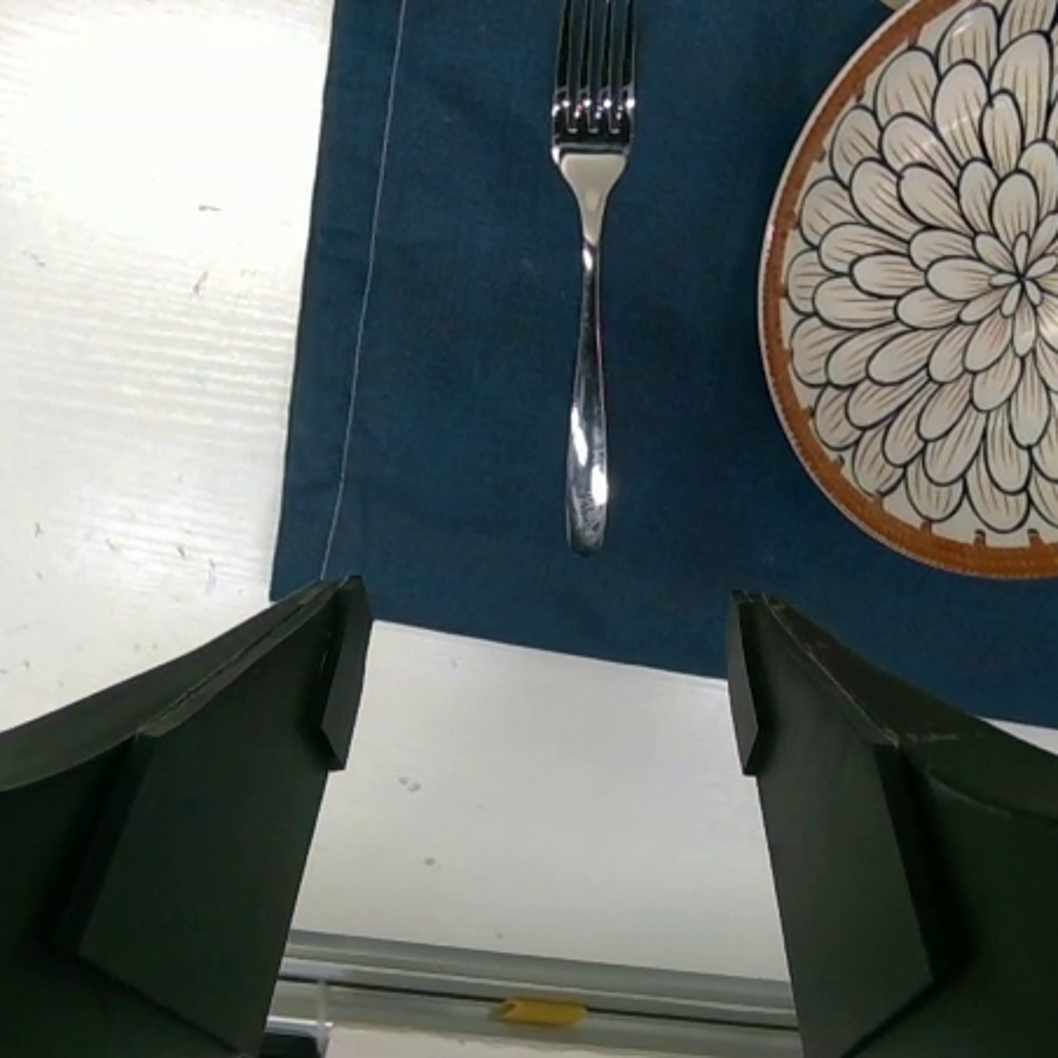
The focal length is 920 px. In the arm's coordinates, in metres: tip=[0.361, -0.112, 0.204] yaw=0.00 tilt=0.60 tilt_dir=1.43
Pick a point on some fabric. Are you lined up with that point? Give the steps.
Fabric: at (441, 296)
Spot straight below the gripper: (513, 400)
Error right in the picture ≈ -0.024 m
Error up in the picture ≈ 0.036 m
Picture right, in the arm's axes = (cos(yaw), sin(yaw)) = (cos(0.00), sin(0.00)) = (1.000, 0.000)
Picture up, in the arm's axes = (-sin(yaw), cos(yaw)) = (0.000, 1.000)
Move = error right × picture right + error up × picture up = -0.024 × (1.000, 0.000) + 0.036 × (0.000, 1.000) = (-0.024, 0.036) m
New position = tip + move = (0.361, -0.112) + (-0.024, 0.036) = (0.337, -0.076) m
Distance to move = √((-0.024)² + 0.036²) = 0.043 m
Lined up (within 0.02 m)? 0.043 ≥ 0.02, so no
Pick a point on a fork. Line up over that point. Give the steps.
Fork: at (595, 97)
Spot straight below the gripper: (513, 400)
Error right in the picture ≈ 0.028 m
Error up in the picture ≈ 0.100 m
Picture right, in the arm's axes = (cos(yaw), sin(yaw)) = (cos(0.00), sin(0.00)) = (1.000, 0.000)
Picture up, in the arm's axes = (-sin(yaw), cos(yaw)) = (0.000, 1.000)
Move = error right × picture right + error up × picture up = 0.028 × (1.000, 0.000) + 0.100 × (0.000, 1.000) = (0.028, 0.100) m
New position = tip + move = (0.361, -0.112) + (0.028, 0.100) = (0.389, -0.012) m
Distance to move = √(0.028² + 0.100²) = 0.104 m
Lined up before moving (within 0.02 m)? 0.104 ≥ 0.02, so no
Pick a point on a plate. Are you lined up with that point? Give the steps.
Plate: at (1042, 333)
Spot straight below the gripper: (513, 400)
Error right in the picture ≈ 0.190 m
Error up in the picture ≈ 0.025 m
Picture right, in the arm's axes = (cos(yaw), sin(yaw)) = (cos(0.00), sin(0.00)) = (1.000, 0.000)
Picture up, in the arm's axes = (-sin(yaw), cos(yaw)) = (0.000, 1.000)
Move = error right × picture right + error up × picture up = 0.190 × (1.000, 0.000) + 0.025 × (0.000, 1.000) = (0.190, 0.025) m
New position = tip + move = (0.361, -0.112) + (0.190, 0.025) = (0.551, -0.087) m
Distance to move = √(0.190² + 0.025²) = 0.192 m
Lined up (within 0.02 m)? 0.192 ≥ 0.02, so no
